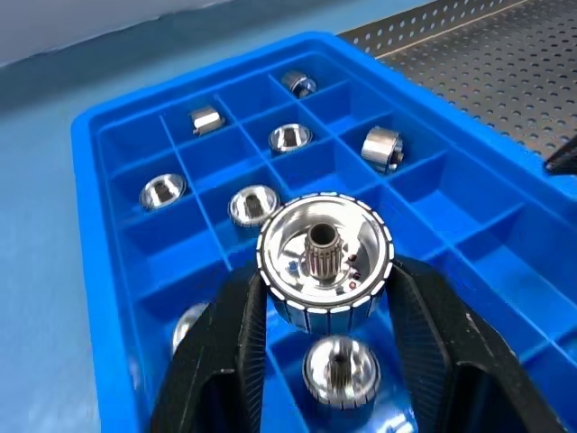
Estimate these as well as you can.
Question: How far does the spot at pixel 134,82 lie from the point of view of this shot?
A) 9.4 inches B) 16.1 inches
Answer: B

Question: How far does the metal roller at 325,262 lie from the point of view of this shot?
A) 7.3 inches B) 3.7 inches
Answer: B

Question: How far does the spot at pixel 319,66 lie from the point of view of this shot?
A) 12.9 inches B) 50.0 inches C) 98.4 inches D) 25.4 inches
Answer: A

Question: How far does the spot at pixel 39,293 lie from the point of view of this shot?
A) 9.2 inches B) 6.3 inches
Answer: A

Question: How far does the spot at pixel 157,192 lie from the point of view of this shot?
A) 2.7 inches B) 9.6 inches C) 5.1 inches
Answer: B

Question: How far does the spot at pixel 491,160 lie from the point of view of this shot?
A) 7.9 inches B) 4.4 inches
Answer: A

